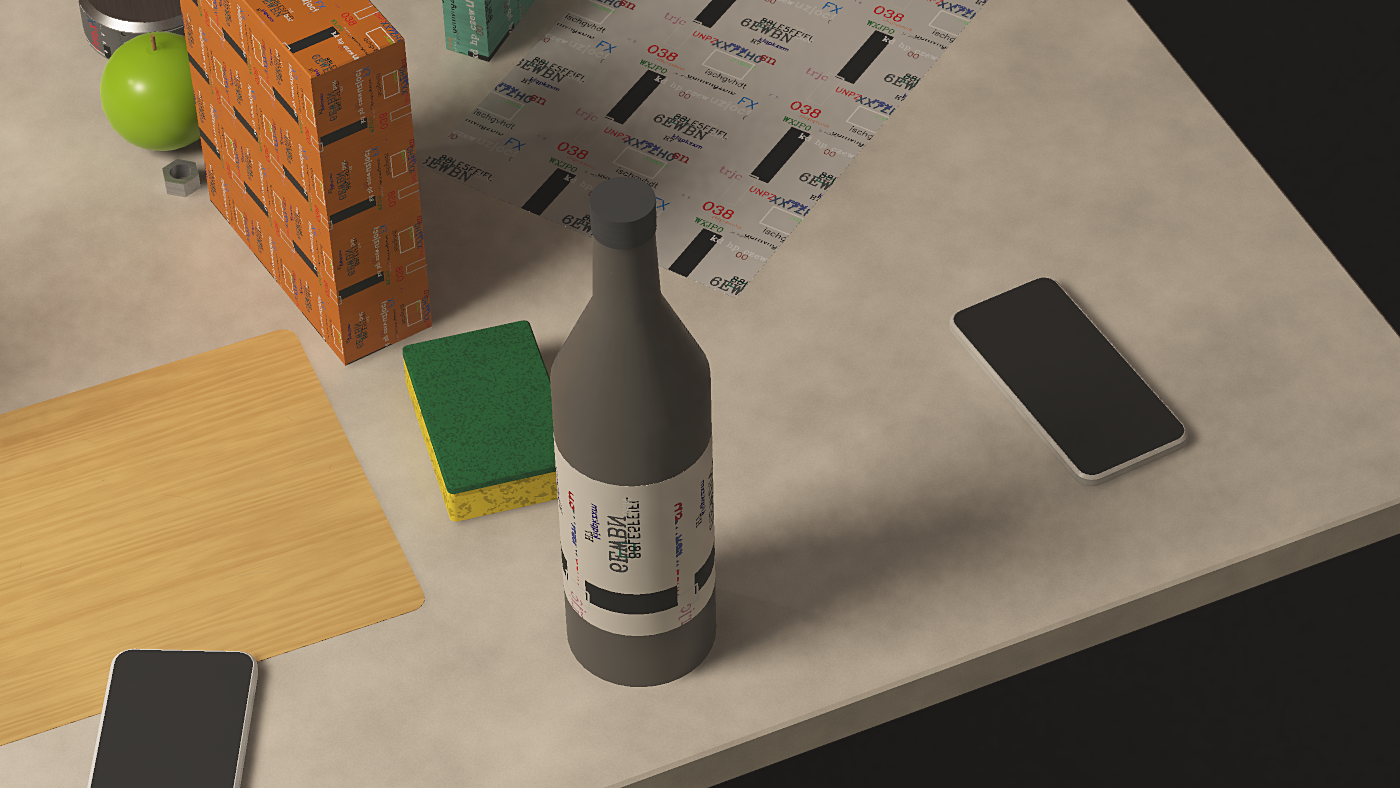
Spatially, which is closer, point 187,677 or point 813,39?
point 187,677

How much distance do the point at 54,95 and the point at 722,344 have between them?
44.1 centimetres

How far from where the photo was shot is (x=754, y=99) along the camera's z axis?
7.330 ft

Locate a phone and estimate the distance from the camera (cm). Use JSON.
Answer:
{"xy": [1068, 381], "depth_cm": 206.4}

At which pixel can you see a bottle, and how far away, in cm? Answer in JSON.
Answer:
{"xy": [634, 461], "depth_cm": 181.3}

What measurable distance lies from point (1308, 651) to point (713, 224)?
112.5cm

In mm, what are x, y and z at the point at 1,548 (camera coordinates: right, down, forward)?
(-363, 80, 2005)

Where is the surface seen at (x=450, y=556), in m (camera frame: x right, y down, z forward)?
(-0.129, 0.084, 1.997)

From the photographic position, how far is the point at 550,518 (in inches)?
79.28

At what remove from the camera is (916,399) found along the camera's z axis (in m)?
2.07

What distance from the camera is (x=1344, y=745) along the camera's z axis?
3065 mm

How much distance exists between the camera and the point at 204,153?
215.4 centimetres

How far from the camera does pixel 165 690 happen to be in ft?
6.32

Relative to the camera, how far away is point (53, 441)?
2.06 meters

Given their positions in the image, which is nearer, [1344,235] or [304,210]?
[304,210]

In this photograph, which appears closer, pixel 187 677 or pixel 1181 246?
pixel 187 677

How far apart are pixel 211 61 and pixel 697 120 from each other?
0.991ft

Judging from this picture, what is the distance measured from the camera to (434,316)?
211.7 cm

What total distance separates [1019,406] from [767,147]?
0.25 metres
